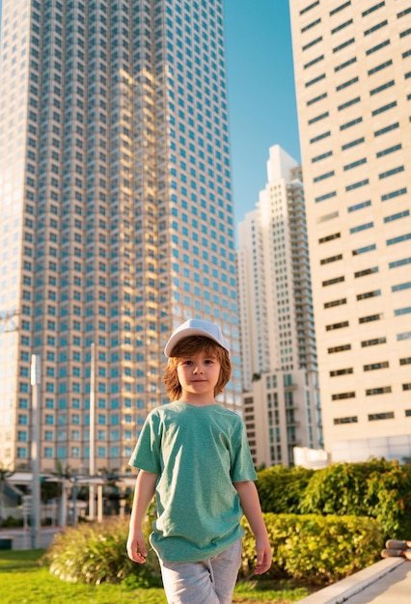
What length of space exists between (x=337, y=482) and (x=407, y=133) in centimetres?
7655

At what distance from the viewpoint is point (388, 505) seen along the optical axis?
10.0 metres

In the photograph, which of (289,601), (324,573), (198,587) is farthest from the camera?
(324,573)

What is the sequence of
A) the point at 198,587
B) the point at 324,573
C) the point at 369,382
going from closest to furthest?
the point at 198,587, the point at 324,573, the point at 369,382

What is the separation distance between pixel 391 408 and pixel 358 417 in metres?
4.45

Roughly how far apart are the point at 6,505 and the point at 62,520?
47.0m

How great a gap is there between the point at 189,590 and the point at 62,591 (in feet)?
27.1

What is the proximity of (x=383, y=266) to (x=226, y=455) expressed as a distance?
78.8 m

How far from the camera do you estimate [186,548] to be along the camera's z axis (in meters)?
2.73

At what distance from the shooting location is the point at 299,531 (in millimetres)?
9141

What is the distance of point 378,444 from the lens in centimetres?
6731

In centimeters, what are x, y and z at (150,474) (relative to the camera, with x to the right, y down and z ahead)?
(-27, 83, 297)

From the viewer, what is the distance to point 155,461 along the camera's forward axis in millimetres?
2971

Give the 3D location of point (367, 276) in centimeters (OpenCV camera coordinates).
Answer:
(2095, -331, 7956)

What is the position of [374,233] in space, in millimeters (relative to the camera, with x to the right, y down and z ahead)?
(22021, -8846, 79812)

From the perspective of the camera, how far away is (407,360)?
73688 mm

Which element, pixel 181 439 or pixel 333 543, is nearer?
pixel 181 439

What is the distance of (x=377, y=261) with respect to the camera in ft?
259

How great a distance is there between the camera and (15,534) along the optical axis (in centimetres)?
5466

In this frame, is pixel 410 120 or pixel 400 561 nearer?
pixel 400 561

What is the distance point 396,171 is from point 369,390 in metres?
28.4

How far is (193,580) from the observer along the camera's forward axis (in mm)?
2697

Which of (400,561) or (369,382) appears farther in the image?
(369,382)
